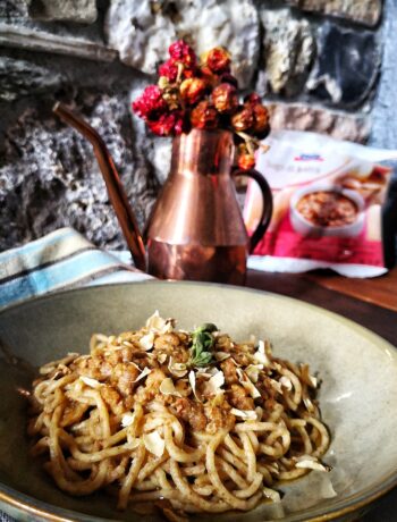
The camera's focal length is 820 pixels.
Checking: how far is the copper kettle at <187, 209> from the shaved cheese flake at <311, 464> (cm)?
About 28.3cm apart.

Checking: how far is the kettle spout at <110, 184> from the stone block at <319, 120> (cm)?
About 39.2cm apart.

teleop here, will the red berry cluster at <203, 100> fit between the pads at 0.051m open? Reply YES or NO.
NO.

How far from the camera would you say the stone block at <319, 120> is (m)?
That's 1.060m.

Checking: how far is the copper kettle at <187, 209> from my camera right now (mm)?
I'd estimate 755mm.

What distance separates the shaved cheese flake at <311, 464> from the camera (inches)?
22.2in.

